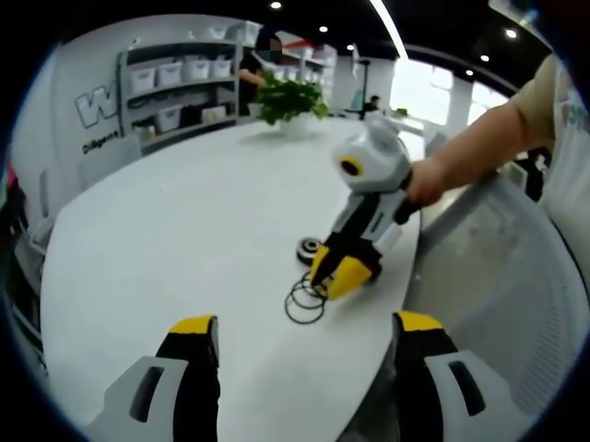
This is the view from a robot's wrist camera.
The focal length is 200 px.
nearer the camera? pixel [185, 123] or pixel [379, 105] Pixel [185, 123]
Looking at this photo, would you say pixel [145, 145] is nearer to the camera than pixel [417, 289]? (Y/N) N
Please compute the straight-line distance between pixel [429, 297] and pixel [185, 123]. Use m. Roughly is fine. Around 2.5 meters
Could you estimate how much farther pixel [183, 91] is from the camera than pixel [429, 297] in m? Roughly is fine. Around 1.5 meters
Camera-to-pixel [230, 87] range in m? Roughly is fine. Around 2.2 meters
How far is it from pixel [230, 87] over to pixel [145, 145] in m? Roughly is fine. Around 1.6 meters
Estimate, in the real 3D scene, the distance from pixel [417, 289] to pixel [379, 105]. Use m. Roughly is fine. Around 5.0 meters
